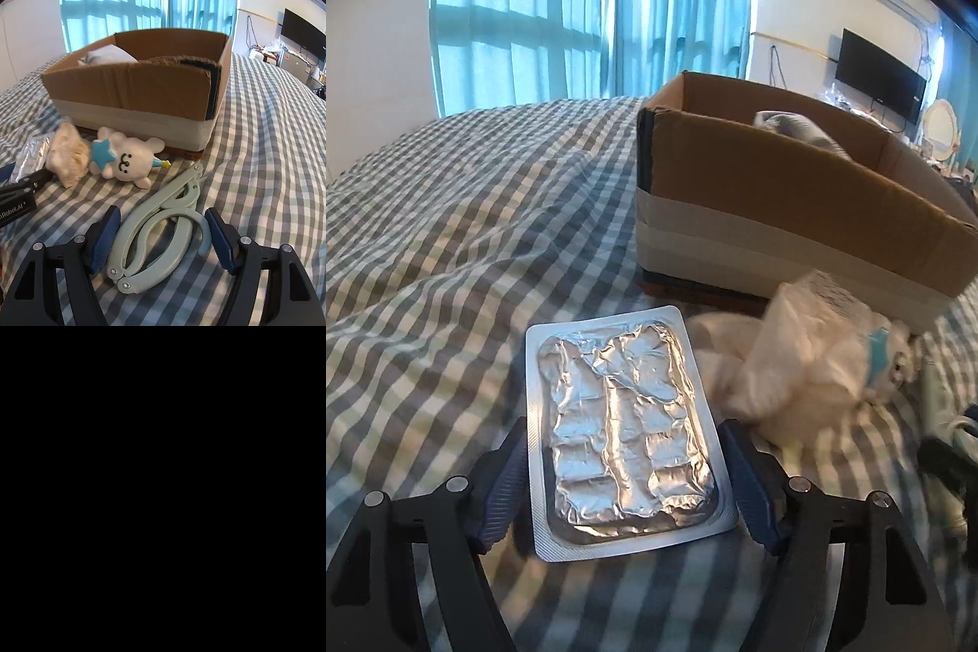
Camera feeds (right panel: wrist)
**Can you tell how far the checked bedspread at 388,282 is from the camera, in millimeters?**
Depth: 152 millimeters.

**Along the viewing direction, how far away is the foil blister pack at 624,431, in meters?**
The foil blister pack at 624,431 sits about 0.097 meters away.

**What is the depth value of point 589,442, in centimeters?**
9.3 centimeters or so.

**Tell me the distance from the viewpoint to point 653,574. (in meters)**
Around 0.079 meters.

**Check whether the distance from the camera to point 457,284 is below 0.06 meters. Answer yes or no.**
no

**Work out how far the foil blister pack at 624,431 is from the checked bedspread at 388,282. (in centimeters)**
Somewhere around 19.1 centimeters.

